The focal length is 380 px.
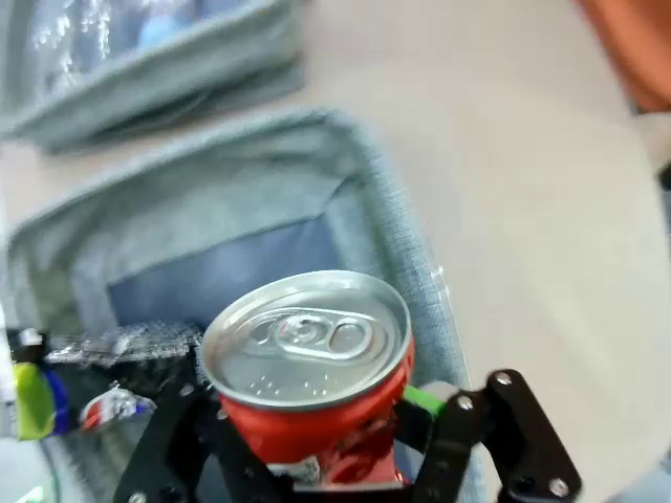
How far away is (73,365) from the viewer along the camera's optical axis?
0.460 ft

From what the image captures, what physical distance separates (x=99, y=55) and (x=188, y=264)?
0.645ft

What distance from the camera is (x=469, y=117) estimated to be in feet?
0.877

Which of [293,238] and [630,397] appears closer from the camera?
[293,238]

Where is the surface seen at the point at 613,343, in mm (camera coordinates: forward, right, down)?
(272, 250, 76)

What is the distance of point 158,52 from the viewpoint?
15.9cm

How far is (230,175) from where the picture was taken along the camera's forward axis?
0.224 meters

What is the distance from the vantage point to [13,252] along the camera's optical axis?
15.8 centimetres

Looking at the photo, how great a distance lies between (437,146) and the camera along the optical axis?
26.4cm

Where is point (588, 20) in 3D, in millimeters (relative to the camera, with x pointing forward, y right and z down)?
(288, 275, -261)

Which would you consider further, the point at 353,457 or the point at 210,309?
the point at 210,309

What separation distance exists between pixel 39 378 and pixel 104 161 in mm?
180

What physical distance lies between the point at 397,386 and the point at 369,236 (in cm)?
13.8

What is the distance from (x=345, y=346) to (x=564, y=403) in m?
0.266

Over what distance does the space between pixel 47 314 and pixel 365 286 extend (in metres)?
0.195

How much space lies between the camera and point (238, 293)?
24.0 centimetres

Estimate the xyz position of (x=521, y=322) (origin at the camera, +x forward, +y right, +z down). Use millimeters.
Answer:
(264, 141, 48)

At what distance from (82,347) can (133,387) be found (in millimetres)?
33

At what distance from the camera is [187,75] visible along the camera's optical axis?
18.8cm

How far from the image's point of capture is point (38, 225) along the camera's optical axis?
0.544 feet

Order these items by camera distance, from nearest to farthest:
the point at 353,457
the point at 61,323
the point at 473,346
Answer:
the point at 353,457, the point at 61,323, the point at 473,346

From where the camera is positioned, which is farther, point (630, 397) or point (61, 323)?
point (630, 397)

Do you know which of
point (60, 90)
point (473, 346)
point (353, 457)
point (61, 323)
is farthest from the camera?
point (473, 346)
